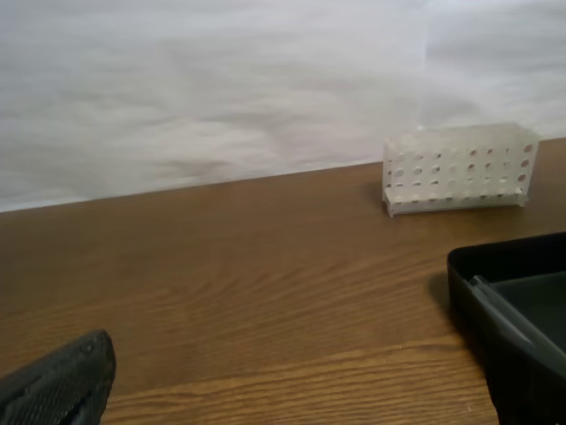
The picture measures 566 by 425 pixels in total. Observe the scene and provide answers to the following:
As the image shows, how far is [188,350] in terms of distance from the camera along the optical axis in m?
0.333

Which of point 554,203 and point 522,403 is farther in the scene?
point 554,203

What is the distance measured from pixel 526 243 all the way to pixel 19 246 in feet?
1.992

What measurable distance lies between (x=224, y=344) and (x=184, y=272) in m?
0.125

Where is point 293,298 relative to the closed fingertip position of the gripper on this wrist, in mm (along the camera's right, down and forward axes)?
(7, 48, 282)

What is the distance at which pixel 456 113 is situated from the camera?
630 mm

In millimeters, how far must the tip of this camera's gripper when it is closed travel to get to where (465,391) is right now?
234

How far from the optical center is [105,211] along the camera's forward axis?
0.589 m

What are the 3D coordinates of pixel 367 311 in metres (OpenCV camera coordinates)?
(0.078, 0.091, 0.350)

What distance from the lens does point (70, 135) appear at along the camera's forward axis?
1.893 feet

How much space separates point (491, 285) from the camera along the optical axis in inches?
14.05

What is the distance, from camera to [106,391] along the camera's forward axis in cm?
9.7

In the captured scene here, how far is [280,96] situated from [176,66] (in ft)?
0.507

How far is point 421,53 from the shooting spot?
22.73 inches

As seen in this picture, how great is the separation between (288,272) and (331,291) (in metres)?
0.056

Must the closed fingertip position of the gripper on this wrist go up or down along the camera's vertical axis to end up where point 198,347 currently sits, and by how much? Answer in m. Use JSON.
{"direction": "down", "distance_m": 0.082}

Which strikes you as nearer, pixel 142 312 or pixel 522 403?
pixel 522 403

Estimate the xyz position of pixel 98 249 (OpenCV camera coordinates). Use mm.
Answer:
(-234, 47, 493)

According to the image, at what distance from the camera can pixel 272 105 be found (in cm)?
59.0

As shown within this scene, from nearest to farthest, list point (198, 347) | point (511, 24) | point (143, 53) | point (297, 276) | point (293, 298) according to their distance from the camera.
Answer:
point (198, 347) → point (293, 298) → point (297, 276) → point (143, 53) → point (511, 24)

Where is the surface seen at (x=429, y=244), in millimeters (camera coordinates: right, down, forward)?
(168, 37, 431)

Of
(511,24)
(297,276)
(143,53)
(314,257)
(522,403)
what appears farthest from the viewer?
(511,24)

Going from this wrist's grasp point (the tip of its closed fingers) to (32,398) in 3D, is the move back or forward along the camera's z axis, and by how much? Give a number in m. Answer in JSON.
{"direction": "back", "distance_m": 0.024}

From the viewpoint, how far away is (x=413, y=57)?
57.8 centimetres

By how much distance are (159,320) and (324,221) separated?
235 millimetres

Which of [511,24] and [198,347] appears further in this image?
[511,24]

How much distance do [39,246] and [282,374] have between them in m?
0.398
